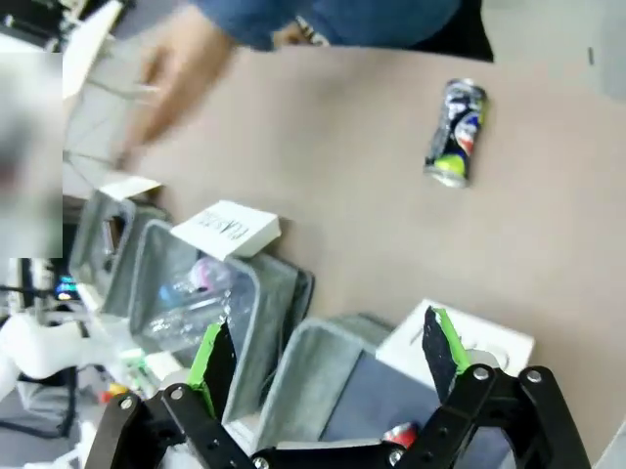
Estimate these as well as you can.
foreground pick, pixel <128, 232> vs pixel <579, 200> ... pixel <579, 200>
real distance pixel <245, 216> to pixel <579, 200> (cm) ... 42.1
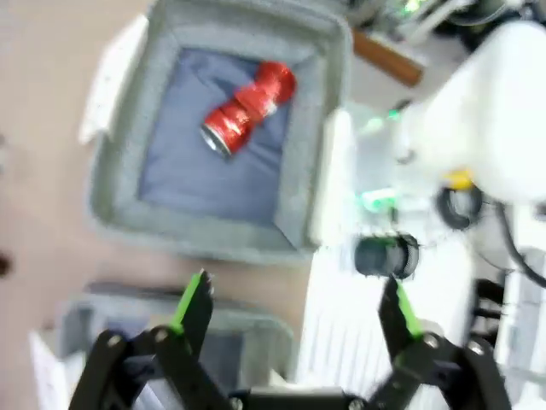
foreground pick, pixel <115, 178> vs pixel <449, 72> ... pixel <115, 178>
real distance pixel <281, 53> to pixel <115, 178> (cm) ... 26.2
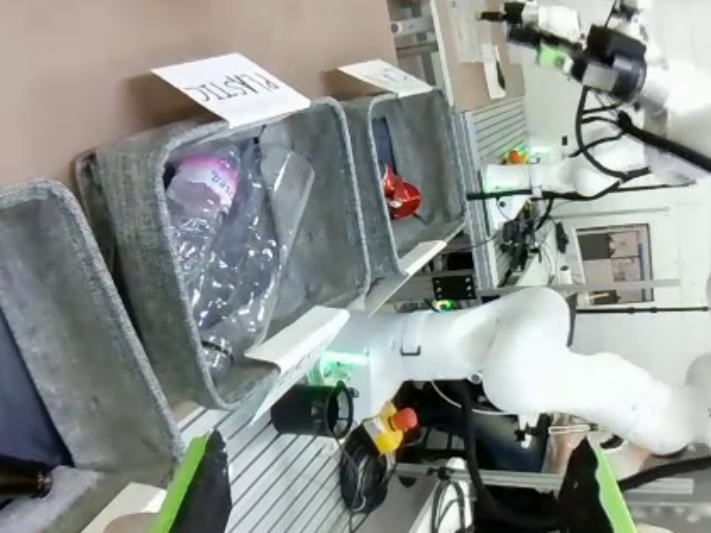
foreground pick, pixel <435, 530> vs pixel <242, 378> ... pixel <242, 378>
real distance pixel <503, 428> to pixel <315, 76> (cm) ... 174.0
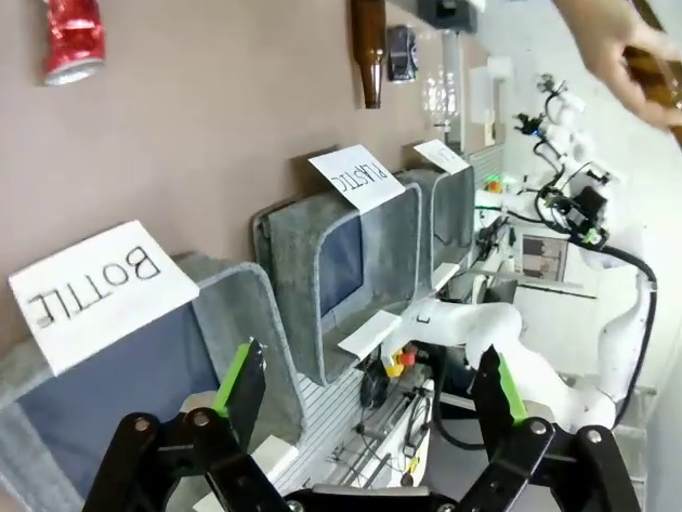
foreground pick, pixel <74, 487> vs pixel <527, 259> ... pixel <74, 487>
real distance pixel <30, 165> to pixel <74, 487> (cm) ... 29.6
